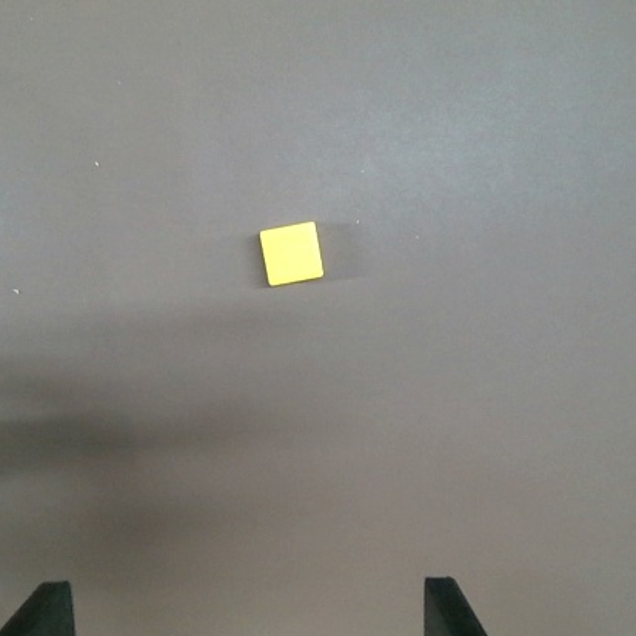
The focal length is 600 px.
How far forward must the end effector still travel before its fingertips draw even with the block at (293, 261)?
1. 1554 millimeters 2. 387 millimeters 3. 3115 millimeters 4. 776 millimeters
2. 387 millimeters
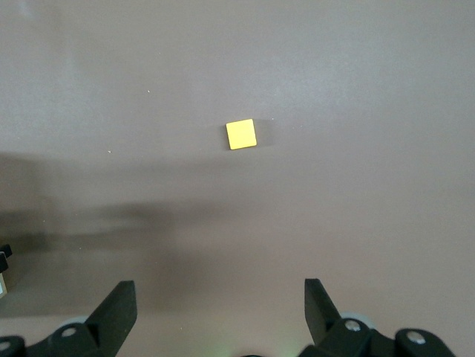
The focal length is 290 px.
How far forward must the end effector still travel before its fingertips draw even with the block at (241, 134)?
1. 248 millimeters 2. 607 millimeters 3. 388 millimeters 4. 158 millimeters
3. 388 millimeters
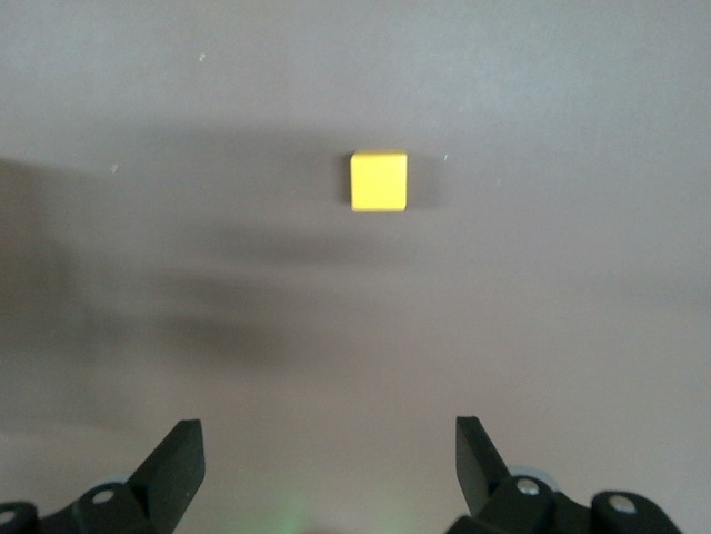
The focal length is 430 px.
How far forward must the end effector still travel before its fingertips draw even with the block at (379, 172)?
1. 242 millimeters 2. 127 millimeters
1. 242 millimeters
